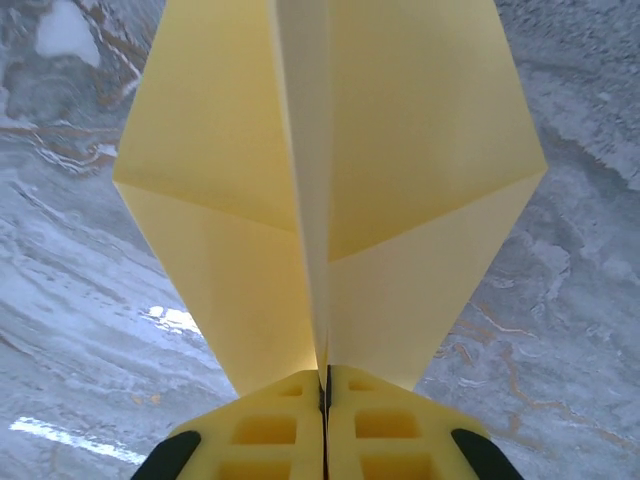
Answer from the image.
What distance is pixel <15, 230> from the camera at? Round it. 0.14 m
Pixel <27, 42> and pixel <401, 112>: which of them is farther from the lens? Pixel <27, 42>
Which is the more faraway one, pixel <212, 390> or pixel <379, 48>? Pixel <212, 390>
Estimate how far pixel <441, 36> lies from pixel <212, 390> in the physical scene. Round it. 0.13 m
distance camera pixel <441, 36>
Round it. 0.08 m
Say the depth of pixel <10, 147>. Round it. 0.13 m
